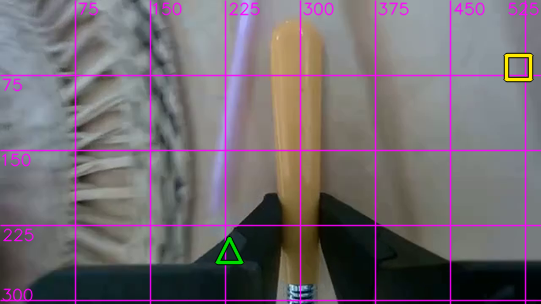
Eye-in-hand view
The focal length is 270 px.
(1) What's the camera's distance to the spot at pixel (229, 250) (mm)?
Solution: 64 mm
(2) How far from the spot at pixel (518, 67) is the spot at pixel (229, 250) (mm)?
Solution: 99 mm
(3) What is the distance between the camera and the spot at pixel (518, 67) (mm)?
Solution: 82 mm
